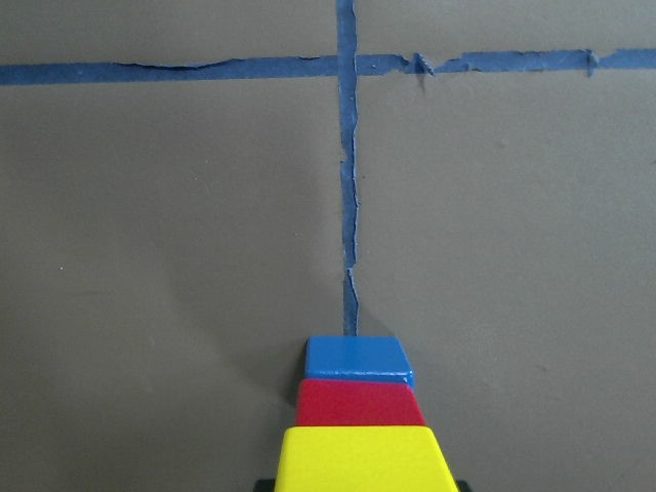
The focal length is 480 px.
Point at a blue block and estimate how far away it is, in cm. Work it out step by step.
Position in the image: (357, 359)
Edges: (307, 353), (409, 364)
Size in pixels = sqrt((409 - 307)**2 + (364 - 353)**2) = 103 px
Actual size ~ 5.0 cm
Distance from the camera = focal length * actual size / size in pixels = 480 * 5.0 / 103 = 23.3 cm
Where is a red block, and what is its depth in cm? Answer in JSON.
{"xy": [361, 402], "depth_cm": 19.4}
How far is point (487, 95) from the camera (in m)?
0.24
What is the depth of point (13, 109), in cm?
24.2
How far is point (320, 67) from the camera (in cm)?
24.2
